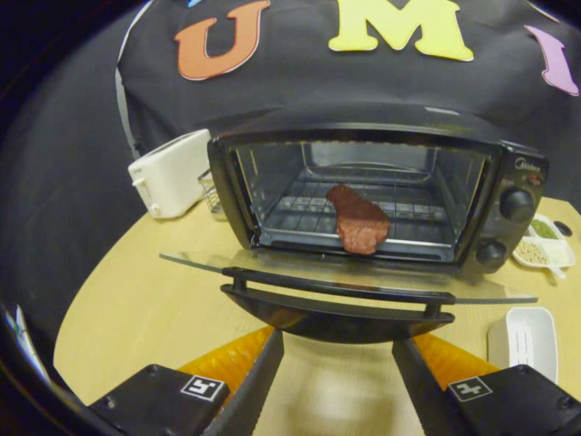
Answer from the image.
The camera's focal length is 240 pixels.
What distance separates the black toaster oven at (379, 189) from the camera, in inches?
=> 15.0 inches.
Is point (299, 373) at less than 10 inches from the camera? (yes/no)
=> Yes.
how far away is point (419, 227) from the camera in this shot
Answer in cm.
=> 27.5 centimeters.
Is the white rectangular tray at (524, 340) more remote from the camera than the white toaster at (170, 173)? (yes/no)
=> No.
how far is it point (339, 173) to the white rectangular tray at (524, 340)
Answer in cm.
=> 43.0 centimeters.
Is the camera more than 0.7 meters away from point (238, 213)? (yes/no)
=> No.
